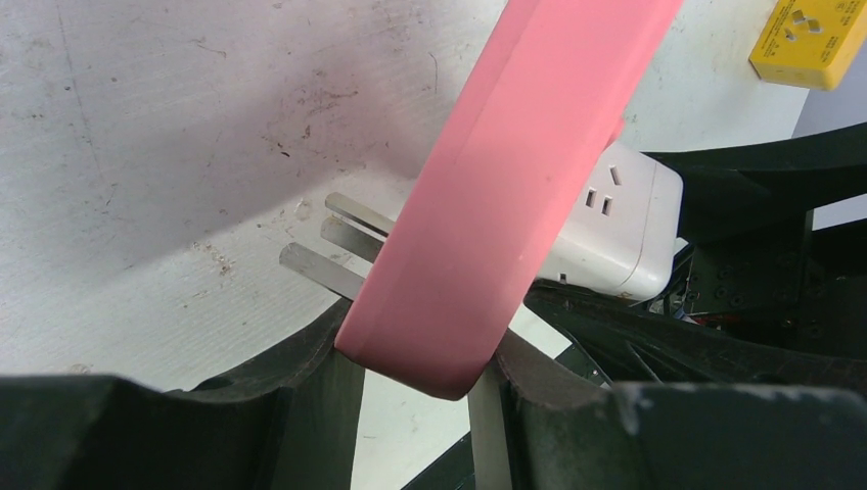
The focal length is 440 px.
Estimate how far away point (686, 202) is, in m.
0.189
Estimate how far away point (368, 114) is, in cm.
18.7
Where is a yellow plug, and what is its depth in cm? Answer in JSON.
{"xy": [808, 45], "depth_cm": 36.5}
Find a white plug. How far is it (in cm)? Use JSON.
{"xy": [612, 250], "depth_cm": 14.8}
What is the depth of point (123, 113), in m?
0.134
